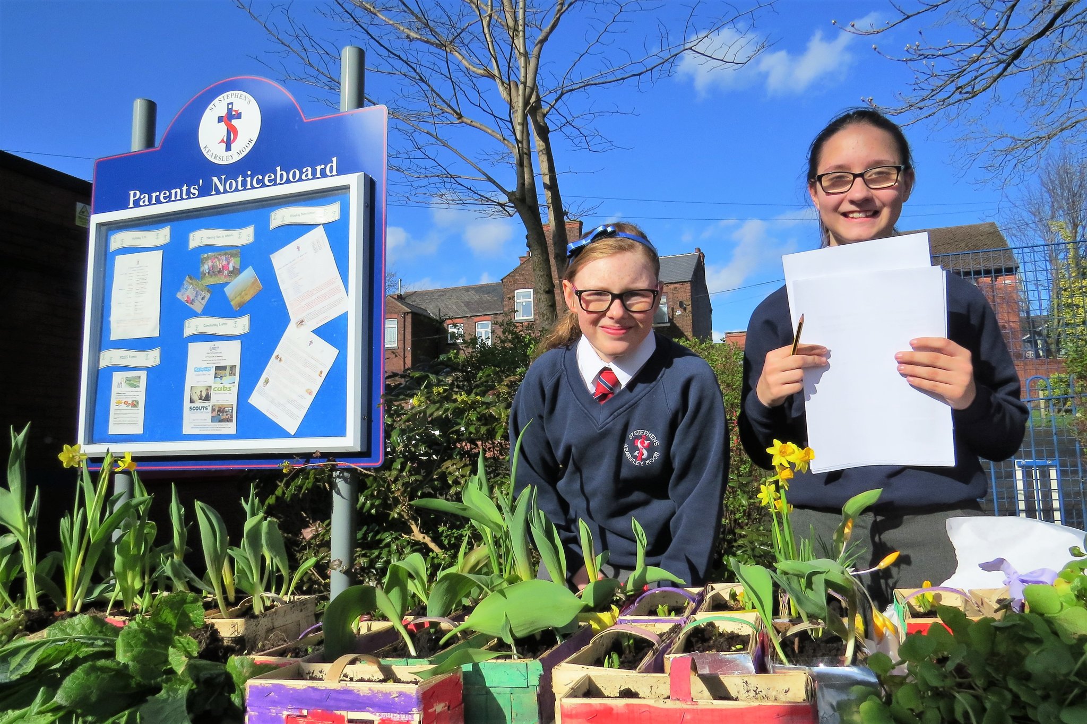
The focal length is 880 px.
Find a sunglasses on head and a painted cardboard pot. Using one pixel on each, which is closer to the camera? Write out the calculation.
Sunglasses on head: pixel (602, 235), depth ≈ 162.0 cm
Painted cardboard pot: pixel (716, 638), depth ≈ 103.9 cm
Depths: 103.9 < 162.0
Closer to the camera: painted cardboard pot
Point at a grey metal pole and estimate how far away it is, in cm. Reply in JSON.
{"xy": [347, 476], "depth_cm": 201.4}
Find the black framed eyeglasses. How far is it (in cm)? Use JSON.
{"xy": [869, 177], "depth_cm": 129.7}
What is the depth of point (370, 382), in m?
1.91
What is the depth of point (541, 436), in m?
1.55
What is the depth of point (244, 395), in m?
2.09
